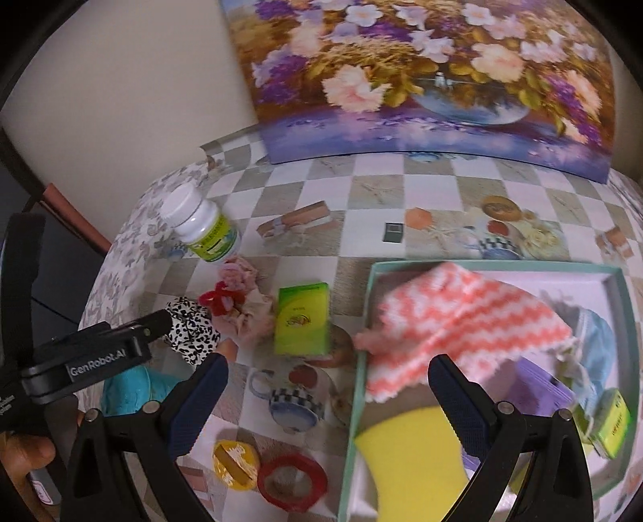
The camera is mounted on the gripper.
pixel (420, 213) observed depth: 0.24 metres
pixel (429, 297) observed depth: 0.15 metres
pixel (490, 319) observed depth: 0.15 metres
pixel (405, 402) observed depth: 0.17 metres
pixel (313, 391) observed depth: 0.19 metres
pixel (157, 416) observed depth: 0.06 metres
